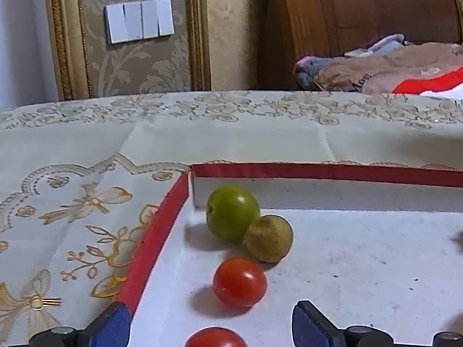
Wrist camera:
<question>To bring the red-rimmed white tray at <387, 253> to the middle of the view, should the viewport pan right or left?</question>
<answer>Right</answer>
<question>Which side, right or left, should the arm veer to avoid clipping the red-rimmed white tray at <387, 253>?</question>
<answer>Left</answer>
